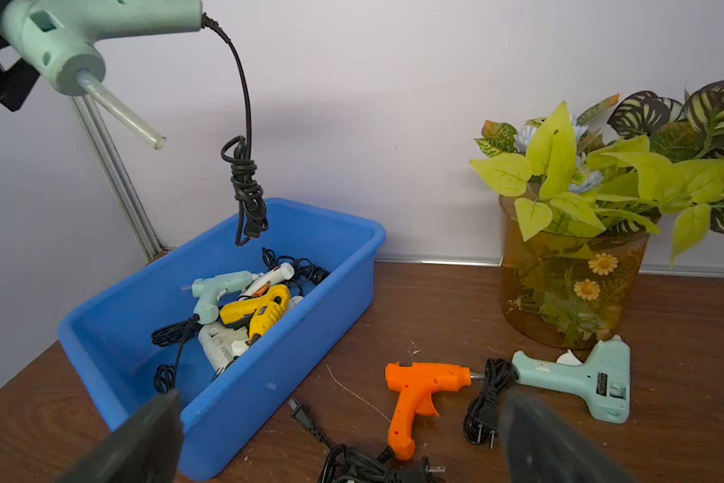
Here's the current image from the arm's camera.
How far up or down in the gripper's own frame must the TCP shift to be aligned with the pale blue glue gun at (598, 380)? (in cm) 23.2 centimetres down
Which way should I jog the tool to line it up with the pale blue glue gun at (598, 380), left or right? right
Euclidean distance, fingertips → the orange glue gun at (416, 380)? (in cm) ~37.3 centimetres
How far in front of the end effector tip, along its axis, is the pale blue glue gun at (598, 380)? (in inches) ~8.2 inches
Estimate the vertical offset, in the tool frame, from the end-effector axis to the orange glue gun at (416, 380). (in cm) 26.9 centimetres down
